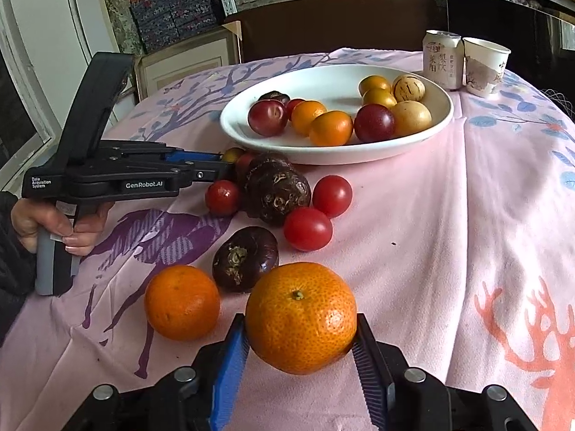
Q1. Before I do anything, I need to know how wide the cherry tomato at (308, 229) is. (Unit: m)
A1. 0.031

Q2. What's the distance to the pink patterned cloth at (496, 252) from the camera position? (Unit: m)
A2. 0.159

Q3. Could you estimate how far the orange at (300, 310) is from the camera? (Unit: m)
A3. 0.097

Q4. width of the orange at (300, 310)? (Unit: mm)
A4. 42

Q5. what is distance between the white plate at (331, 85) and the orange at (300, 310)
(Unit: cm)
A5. 36.7

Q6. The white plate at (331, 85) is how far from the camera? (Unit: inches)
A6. 14.1

